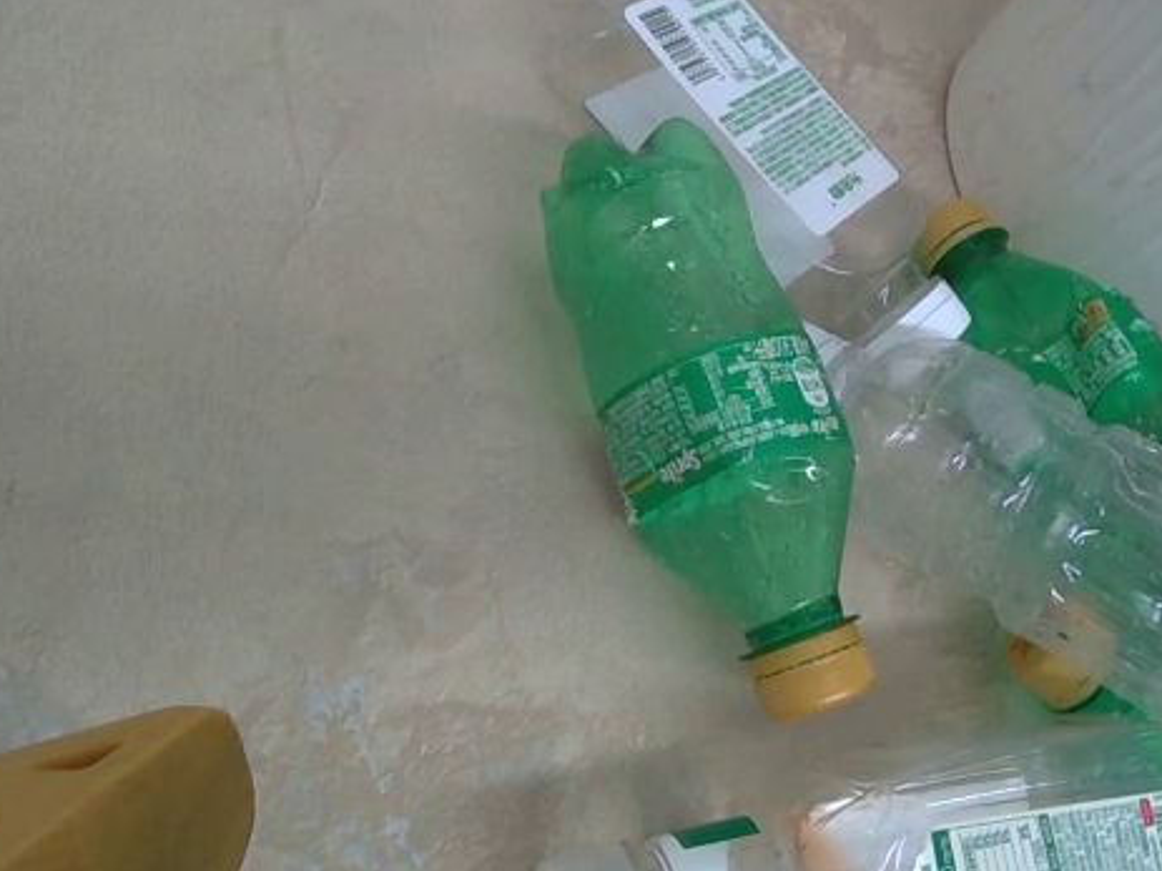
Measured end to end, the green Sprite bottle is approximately 6.0 in.
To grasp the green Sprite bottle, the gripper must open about 2.3 in.
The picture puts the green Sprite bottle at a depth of 9.3 in.
